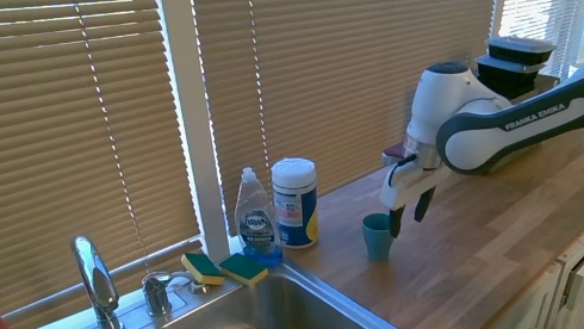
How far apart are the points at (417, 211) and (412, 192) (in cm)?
12.9
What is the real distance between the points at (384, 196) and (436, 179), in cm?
14.2
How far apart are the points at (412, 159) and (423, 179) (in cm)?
6.3
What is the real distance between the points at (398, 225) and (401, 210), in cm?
4.2
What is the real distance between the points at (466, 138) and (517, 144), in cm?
7.4
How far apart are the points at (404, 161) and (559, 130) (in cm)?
26.8
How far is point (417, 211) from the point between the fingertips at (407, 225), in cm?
4.3
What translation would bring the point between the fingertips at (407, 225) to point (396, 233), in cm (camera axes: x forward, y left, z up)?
-4.0, 2.8, -1.4
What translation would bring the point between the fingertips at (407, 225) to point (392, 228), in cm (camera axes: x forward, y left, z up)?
-4.0, 3.5, -0.4
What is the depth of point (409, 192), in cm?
90.6
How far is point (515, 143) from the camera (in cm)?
70.8
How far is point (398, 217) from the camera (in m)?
0.948
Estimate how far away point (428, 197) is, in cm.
100.3
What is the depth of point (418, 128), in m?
0.854
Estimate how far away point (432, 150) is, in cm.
86.1
